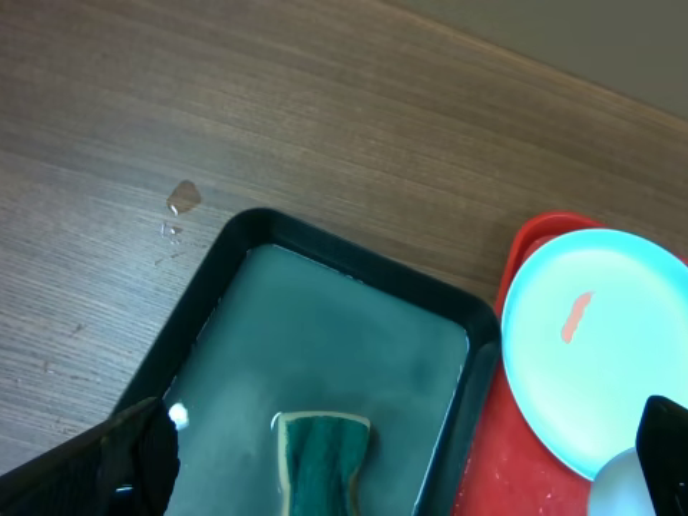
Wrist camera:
### Determine the left-right offset of the smeared plate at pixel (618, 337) from the fingertips. [centimeters] A rough figure will do. Format: JSON Positive means left.
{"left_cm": -16}

### For this image, determine the depth of the smeared plate. [centimeters] A rough figure will do. Format: JSON
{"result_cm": 35}

### Which gripper-frame move puts the fingers right at the green sponge (centimeters)? A rough figure will do. Format: JSON Use signs: + is left and up and forward.
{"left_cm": 5, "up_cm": -14, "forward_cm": 13}

